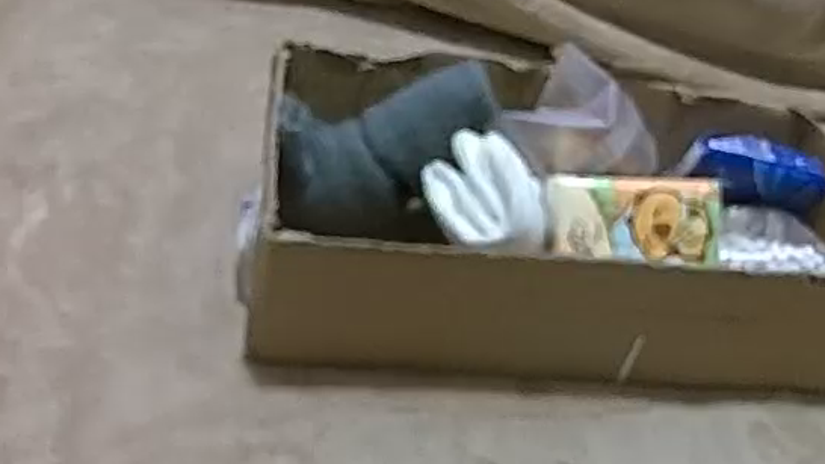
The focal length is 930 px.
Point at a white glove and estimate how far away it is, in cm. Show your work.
Pixel: (490, 203)
Endpoints: (423, 191), (543, 191)
Size in pixels = 543 - 423 = 120 px
Real size ≈ 4.1 cm
Depth = focal length × real size / size in pixels = 930 × 4.1 / 120 = 31.8 cm
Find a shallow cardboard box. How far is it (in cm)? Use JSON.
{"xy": [346, 306], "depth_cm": 31.7}
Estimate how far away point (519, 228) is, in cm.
30.5
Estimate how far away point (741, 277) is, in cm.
31.3
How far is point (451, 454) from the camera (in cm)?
32.6
